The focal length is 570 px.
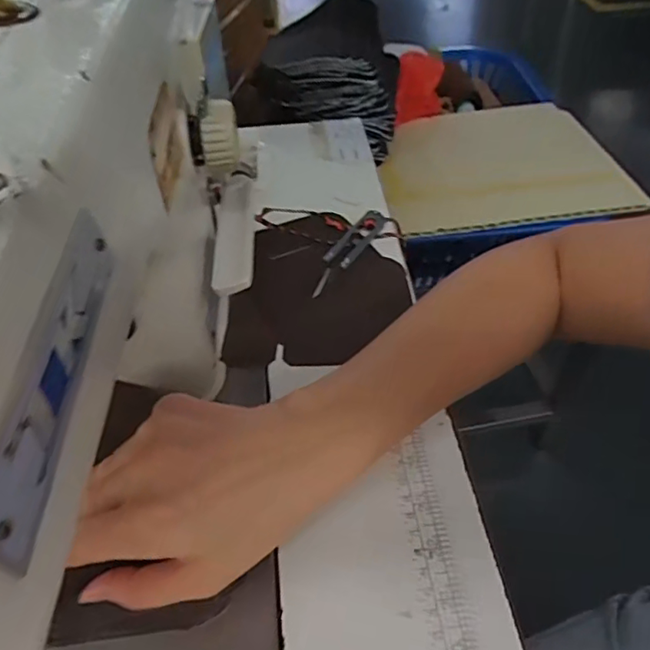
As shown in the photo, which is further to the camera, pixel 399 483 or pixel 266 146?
pixel 266 146

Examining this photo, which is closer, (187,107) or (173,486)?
(173,486)

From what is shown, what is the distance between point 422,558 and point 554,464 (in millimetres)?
958

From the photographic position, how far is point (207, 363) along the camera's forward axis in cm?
35.8

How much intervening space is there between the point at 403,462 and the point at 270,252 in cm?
20.4

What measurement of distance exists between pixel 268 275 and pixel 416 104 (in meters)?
0.470

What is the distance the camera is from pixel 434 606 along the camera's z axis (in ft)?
0.915

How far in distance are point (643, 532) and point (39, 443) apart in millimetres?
1202

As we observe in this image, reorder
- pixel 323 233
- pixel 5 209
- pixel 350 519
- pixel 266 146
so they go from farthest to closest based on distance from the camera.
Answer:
pixel 266 146 → pixel 323 233 → pixel 350 519 → pixel 5 209

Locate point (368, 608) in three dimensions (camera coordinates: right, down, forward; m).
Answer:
(0.021, 0.139, 0.280)

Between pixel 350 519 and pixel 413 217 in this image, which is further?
pixel 413 217

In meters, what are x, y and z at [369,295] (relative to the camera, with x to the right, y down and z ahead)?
(0.035, -0.023, 0.440)

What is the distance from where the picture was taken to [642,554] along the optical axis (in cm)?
106.8

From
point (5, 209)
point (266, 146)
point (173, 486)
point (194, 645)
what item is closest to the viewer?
point (5, 209)

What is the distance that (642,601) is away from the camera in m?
0.442

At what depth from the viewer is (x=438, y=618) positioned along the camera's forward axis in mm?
275

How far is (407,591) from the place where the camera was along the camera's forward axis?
0.284 meters

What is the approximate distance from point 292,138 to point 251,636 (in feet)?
1.510

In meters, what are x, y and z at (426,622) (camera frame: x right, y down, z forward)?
(0.048, 0.143, 0.274)

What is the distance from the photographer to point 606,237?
0.343 metres

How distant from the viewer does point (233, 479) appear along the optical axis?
0.782 ft

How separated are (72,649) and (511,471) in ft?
3.090

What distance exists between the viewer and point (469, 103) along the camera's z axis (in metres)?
0.890
